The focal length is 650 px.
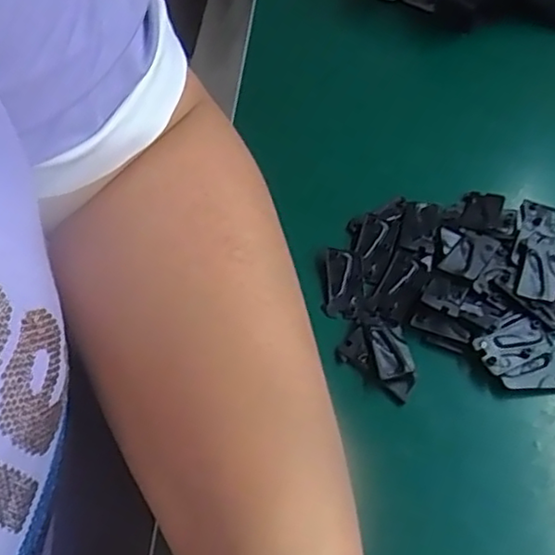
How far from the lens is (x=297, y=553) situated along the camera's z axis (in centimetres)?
16.6

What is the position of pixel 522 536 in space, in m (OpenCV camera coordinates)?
(0.088, 0.093, 0.245)

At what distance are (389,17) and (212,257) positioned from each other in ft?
0.957

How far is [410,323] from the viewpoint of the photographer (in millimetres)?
287

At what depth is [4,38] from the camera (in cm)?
17.6

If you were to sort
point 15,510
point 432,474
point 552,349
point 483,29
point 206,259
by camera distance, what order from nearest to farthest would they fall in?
point 15,510 < point 206,259 < point 432,474 < point 552,349 < point 483,29

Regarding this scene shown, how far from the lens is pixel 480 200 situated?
0.328 meters

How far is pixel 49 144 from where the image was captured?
0.685 feet

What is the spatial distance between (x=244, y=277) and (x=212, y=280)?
0.037 feet

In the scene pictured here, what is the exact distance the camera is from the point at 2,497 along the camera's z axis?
7.38 inches

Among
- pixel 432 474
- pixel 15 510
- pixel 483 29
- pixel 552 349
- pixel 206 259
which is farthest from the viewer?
pixel 483 29

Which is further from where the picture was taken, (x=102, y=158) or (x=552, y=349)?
(x=552, y=349)

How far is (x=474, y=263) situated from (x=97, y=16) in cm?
19.0

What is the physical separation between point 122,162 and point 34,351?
80 millimetres

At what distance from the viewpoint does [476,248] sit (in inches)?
11.89

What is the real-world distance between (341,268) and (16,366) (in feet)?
0.532

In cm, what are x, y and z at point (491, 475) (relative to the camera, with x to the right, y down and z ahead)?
(8.1, 7.5, 25.7)

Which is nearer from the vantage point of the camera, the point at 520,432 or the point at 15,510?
the point at 15,510

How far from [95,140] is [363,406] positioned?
0.488ft

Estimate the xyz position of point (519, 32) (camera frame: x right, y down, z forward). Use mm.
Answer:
(152, -155, 415)

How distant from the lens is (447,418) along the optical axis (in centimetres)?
26.9

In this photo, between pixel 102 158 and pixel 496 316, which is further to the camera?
pixel 496 316

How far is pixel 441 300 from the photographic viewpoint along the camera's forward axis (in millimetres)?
281
